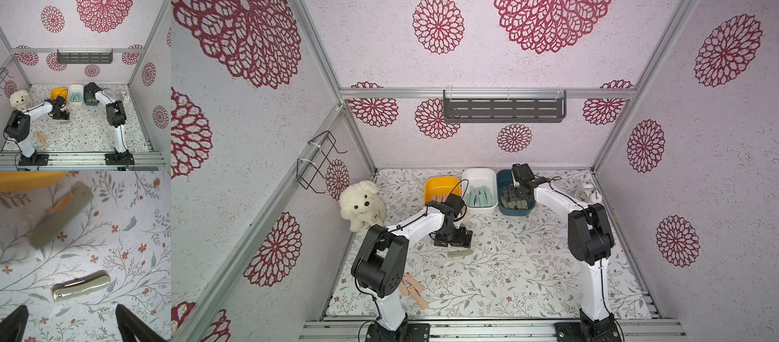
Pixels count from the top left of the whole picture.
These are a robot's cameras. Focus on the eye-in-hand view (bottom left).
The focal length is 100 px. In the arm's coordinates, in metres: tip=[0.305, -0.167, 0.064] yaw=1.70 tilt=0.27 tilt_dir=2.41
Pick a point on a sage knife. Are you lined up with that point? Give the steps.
Sage knife: pixel (81, 287)
Spot straight below the gripper: (66, 279)
Gap right in the image ≈ 0.025 m
Gap up in the image ≈ -0.018 m
Image right, in the arm's axes = (cos(yaw), sin(yaw)) = (cos(1.70), sin(1.70)) = (-0.129, 0.992)
Image up, in the arm's axes = (-sin(yaw), cos(yaw)) = (-0.992, -0.129)
Move = gap right · image right + gap up · image up = 0.025 · (-0.129, 0.992) + (-0.018) · (-0.992, -0.129) = (0.015, 0.027) m
Goal = tip + move = (0.305, -0.167) + (0.015, 0.027) = (0.320, -0.140) m
Length of the move = √(0.015² + 0.027²) = 0.031 m
Lined up (within 0.02 m)? 0.031 ≥ 0.02, so no
